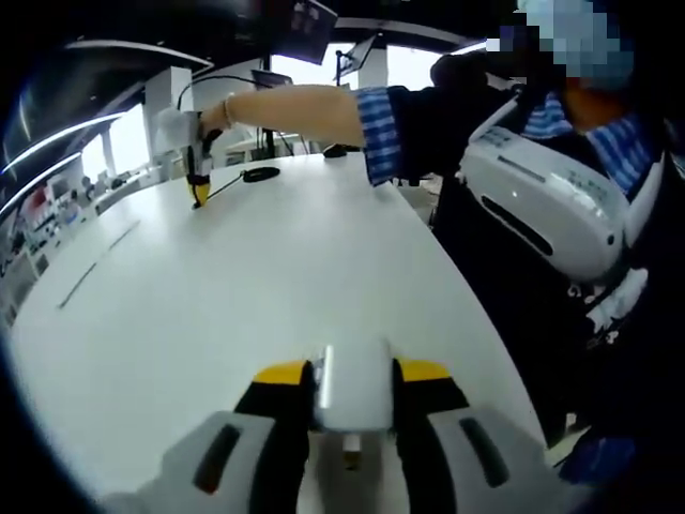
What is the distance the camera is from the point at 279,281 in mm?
191

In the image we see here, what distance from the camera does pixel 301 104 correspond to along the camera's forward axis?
28.9 cm

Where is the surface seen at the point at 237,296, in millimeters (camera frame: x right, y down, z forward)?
(-94, 34, 175)

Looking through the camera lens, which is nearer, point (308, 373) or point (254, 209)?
point (308, 373)

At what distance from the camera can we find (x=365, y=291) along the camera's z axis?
17.7 centimetres

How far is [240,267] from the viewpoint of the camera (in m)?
0.208

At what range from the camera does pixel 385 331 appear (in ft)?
0.474

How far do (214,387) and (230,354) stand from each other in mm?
27

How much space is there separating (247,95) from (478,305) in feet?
1.415

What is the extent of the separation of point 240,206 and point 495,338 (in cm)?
39.3

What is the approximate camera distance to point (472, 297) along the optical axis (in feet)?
0.541

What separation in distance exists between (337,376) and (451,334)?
93 millimetres

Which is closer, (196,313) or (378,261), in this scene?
(196,313)

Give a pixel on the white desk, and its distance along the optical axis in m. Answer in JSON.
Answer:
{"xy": [246, 268], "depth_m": 0.206}

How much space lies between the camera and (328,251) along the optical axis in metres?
0.227

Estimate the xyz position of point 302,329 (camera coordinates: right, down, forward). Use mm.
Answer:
(-31, 50, 148)

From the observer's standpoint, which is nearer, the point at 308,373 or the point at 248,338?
the point at 308,373

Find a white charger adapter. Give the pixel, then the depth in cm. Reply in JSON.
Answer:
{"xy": [352, 383], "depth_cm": 8.1}

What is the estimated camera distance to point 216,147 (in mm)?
3057
